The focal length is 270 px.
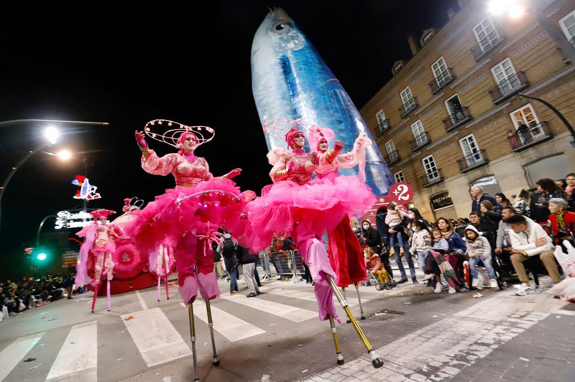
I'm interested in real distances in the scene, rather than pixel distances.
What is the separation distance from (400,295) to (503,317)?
2.27 metres

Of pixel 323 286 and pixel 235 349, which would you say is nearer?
pixel 323 286

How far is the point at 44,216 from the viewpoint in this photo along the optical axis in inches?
1170

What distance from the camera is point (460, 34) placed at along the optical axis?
1834 centimetres

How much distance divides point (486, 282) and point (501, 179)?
15.1 m

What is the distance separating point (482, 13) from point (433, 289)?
1953 centimetres

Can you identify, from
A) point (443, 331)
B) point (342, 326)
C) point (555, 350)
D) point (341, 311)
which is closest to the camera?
point (555, 350)

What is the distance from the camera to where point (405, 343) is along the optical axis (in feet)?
9.29

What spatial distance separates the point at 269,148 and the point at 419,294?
34.6 feet

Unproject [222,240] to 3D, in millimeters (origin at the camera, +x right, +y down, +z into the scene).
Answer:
(-838, 646, 3520)

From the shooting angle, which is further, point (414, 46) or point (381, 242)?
point (414, 46)

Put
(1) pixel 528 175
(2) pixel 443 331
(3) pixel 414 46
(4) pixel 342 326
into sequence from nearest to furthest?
(2) pixel 443 331 < (4) pixel 342 326 < (1) pixel 528 175 < (3) pixel 414 46

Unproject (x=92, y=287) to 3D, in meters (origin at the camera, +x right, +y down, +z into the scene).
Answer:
(-8.93, 4.42, 12.47)

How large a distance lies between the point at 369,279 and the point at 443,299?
8.65 feet

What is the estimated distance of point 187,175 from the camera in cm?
362

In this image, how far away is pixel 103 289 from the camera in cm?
1273

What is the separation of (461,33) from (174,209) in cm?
2274

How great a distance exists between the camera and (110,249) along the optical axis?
8602mm

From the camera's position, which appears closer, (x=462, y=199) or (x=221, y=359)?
(x=221, y=359)

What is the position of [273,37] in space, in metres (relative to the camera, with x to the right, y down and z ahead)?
(-0.69, -7.74, 13.70)

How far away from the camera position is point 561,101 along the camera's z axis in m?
13.9

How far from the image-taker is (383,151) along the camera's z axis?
84.9 ft

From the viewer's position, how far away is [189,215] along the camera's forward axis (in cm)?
292
